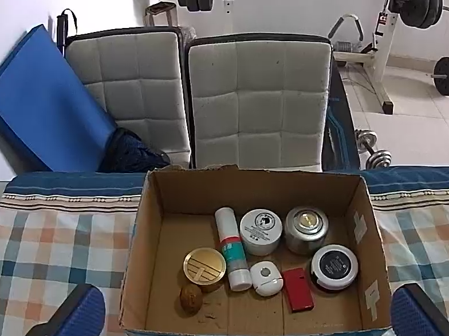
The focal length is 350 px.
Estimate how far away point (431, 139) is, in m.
1.872
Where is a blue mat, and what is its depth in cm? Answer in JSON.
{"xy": [36, 103], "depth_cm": 74.8}
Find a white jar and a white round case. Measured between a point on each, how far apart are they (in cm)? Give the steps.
White jar: pixel (262, 231), depth: about 54.1 cm
White round case: pixel (266, 279), depth: about 50.9 cm
Difference in the image plane: about 6.9 cm
Depth difference = 54.1 - 50.9 = 3.2 cm
Straight-line distance = sqrt(difference in the image plane^2 + depth difference^2) = sqrt(6.9^2 + 3.2^2) = 7.6 cm
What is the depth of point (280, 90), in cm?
93.5
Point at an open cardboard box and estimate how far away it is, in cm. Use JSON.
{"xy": [369, 252], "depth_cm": 48.9}
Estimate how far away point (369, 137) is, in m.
1.717
